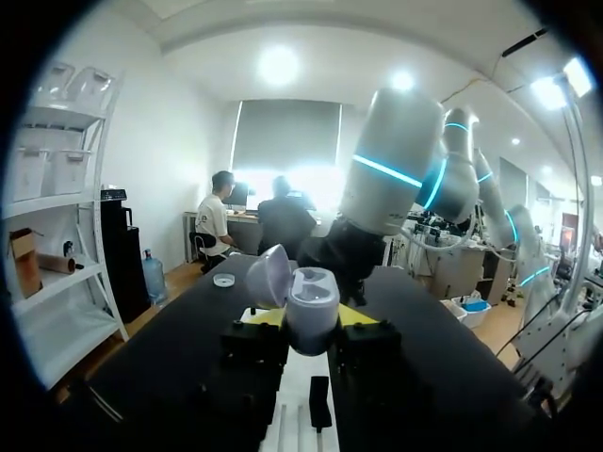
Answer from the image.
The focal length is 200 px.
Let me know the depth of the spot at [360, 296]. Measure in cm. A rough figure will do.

28 centimeters

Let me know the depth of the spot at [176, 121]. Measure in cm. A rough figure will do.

168 centimeters

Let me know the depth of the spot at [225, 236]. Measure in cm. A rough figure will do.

170 centimeters

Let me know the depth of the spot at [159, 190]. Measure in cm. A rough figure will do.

166 centimeters

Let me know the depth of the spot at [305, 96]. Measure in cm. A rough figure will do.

246 centimeters

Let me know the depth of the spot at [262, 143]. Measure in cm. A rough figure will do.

270 centimeters

